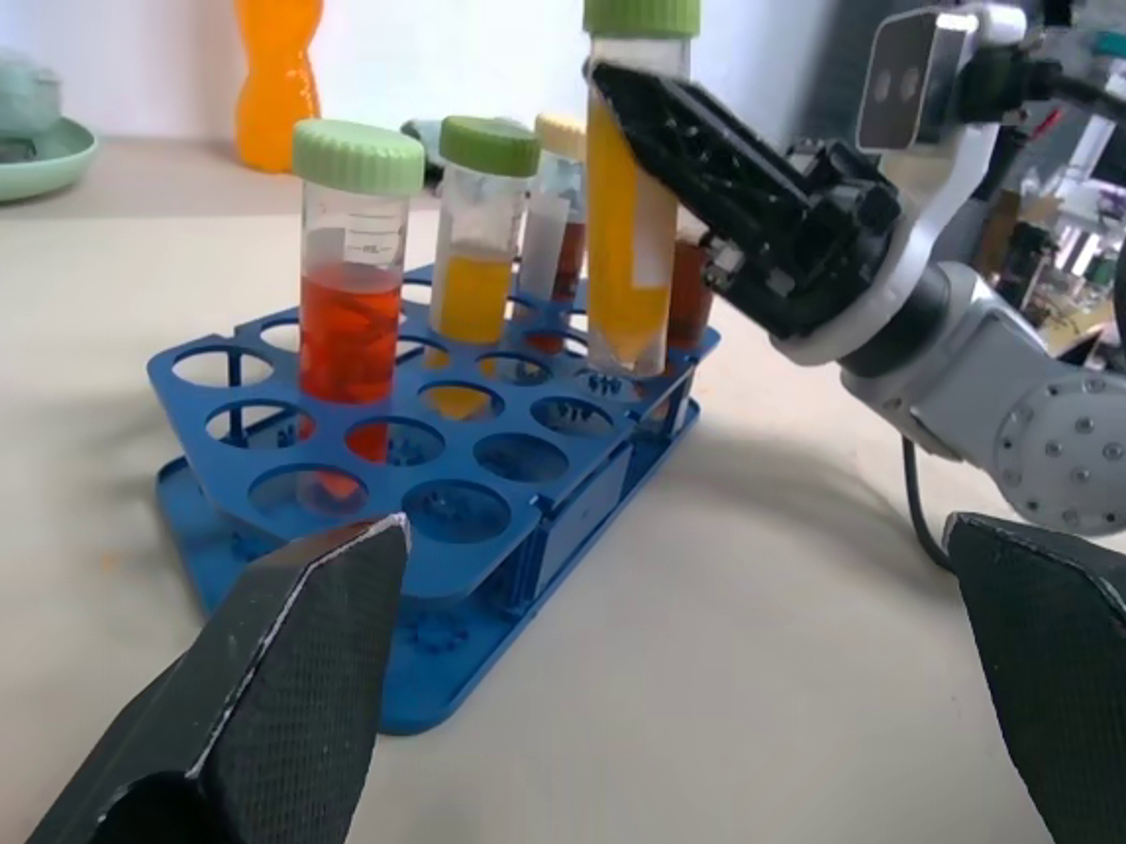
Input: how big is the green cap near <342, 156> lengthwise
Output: 0.032 metres
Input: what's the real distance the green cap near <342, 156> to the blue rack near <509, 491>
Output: 0.094 metres
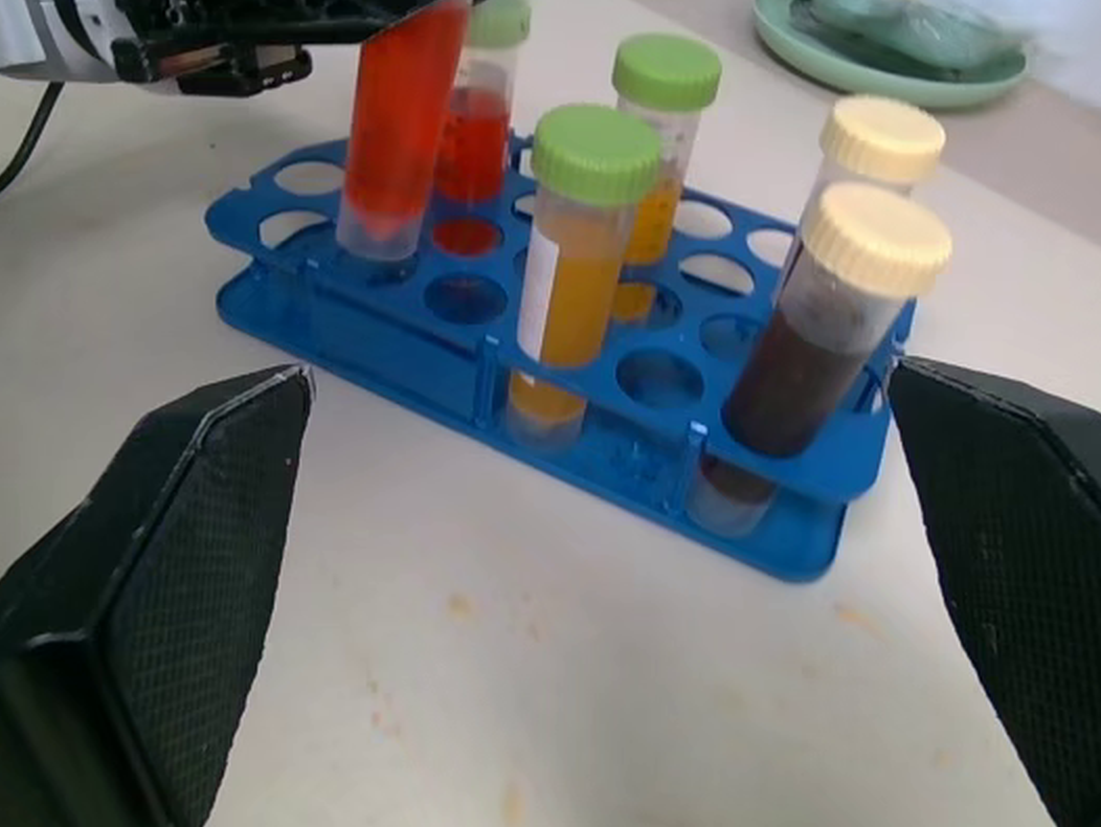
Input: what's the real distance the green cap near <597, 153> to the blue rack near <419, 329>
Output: 0.091 metres
